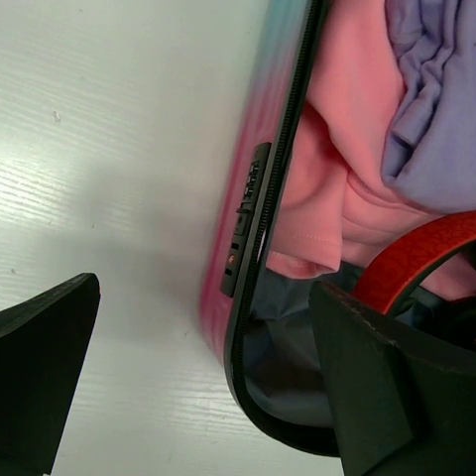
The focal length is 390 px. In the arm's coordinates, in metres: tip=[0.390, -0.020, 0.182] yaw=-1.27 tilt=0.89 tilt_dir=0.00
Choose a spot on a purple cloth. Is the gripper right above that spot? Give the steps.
Purple cloth: at (459, 153)
Spot straight below the gripper: (139, 253)
Error right in the picture ≈ 0.176 m
Error up in the picture ≈ 0.068 m
Picture right, in the arm's axes = (cos(yaw), sin(yaw)) = (cos(-1.27), sin(-1.27)) = (0.296, -0.955)
Picture up, in the arm's axes = (-sin(yaw), cos(yaw)) = (0.955, 0.296)
Move = error right * picture right + error up * picture up = 0.176 * (0.296, -0.955) + 0.068 * (0.955, 0.296) = (0.117, -0.148) m
Goal = tip + move = (0.390, -0.020) + (0.117, -0.148) = (0.507, -0.168) m
Length of the move = sqrt(0.117^2 + (-0.148)^2) = 0.189 m
Lined up (within 0.02 m)? 0.189 >= 0.02, so no
